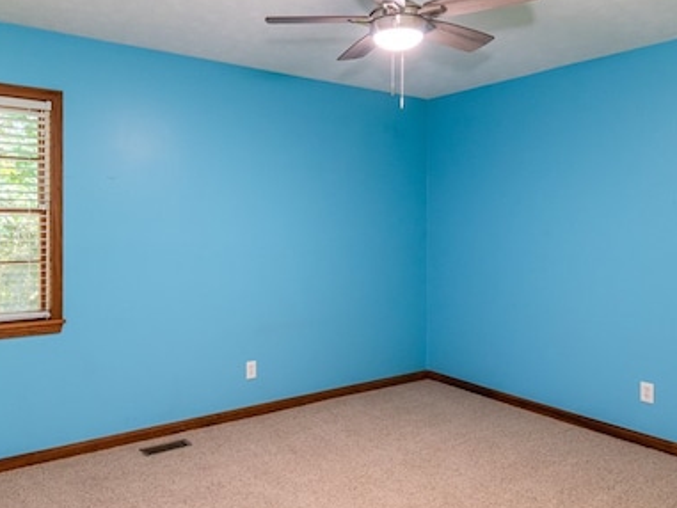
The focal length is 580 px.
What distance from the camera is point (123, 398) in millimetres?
3425

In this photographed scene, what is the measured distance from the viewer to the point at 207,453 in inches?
130

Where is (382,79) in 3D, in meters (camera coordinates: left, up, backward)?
(-0.32, 1.28, -4.21)

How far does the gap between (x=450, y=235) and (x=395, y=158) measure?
77 cm

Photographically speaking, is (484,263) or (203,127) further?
(484,263)

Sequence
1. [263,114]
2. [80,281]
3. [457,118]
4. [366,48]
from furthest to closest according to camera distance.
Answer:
[457,118] → [263,114] → [80,281] → [366,48]

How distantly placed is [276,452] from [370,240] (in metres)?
1.85

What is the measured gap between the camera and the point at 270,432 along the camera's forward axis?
3.67 m

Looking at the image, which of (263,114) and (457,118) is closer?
(263,114)

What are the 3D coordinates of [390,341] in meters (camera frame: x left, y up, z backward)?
(-0.41, -0.70, -4.77)

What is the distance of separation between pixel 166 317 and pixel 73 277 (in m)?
0.61

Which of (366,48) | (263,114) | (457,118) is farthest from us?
(457,118)

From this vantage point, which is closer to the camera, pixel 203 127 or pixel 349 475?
pixel 349 475

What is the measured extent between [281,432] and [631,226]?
2.49m

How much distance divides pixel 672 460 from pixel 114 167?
3.54m

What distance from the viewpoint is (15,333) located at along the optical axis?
301 cm

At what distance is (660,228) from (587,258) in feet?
1.63

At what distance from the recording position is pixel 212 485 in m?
2.92

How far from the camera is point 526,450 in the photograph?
3.47m

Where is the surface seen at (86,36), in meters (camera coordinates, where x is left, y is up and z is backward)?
(1.42, 1.22, -3.15)

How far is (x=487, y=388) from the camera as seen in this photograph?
453 cm

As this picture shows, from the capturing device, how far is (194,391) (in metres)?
3.71

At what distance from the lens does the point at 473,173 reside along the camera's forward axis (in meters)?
4.58
